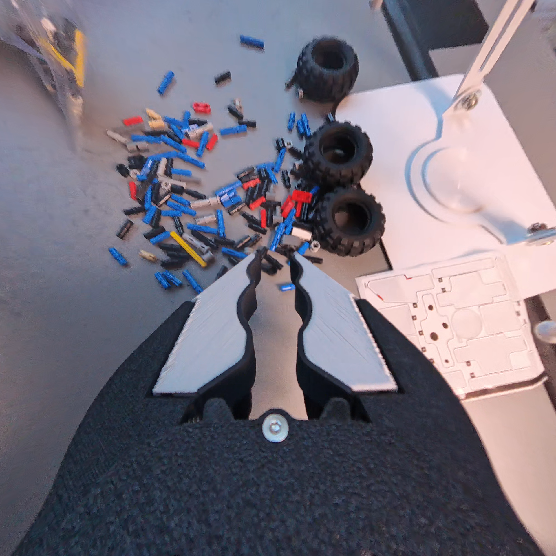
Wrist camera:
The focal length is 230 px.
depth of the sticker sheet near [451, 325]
I'd say 18.5 cm.
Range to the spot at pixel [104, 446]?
Close to 5.2 cm.
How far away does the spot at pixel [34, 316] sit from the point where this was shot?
Roughly 17.0 cm from the viewpoint.
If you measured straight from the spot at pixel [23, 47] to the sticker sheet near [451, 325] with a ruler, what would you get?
Close to 36.5 cm.
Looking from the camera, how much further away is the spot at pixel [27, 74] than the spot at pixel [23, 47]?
Just about 5.2 cm.
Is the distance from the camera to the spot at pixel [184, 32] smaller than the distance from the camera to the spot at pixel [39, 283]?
No
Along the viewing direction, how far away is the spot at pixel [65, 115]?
That's 20.4 cm.
